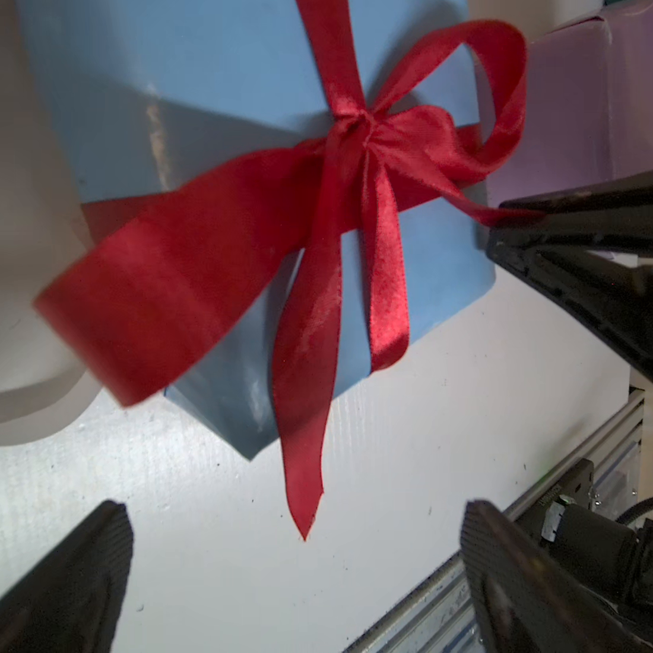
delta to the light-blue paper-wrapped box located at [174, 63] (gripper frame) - Left 0.031m, up 0.092m, forward 0.051m.
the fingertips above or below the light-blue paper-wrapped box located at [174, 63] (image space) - Below.
